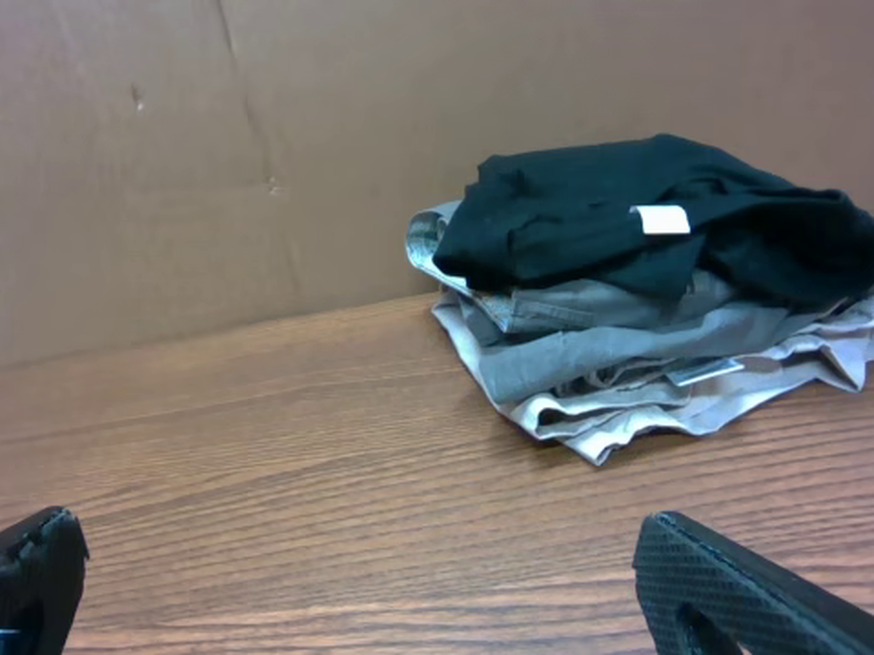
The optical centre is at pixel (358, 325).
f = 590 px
Query: Suppose the fingertips of the gripper sit at the origin. Along the camera axes, x right, y down, z forward, where is the small white label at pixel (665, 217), in inches?
Result: 7.3, -3.9, 10.3
